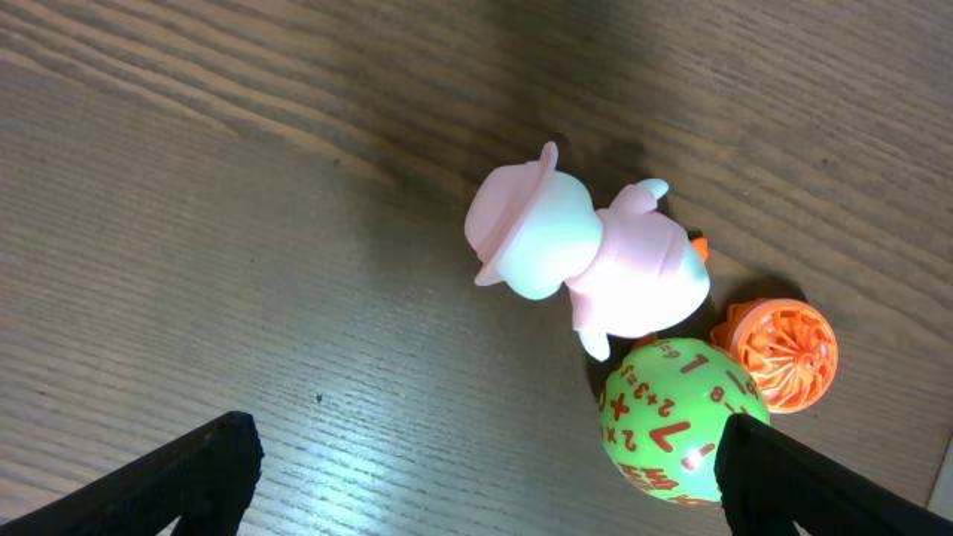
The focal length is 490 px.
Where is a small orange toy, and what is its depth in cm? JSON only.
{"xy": [776, 334], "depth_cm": 21.6}
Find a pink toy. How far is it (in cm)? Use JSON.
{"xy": [617, 252], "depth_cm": 18.7}
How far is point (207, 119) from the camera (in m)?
0.214
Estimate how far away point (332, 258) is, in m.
0.221
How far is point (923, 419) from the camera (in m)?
0.253
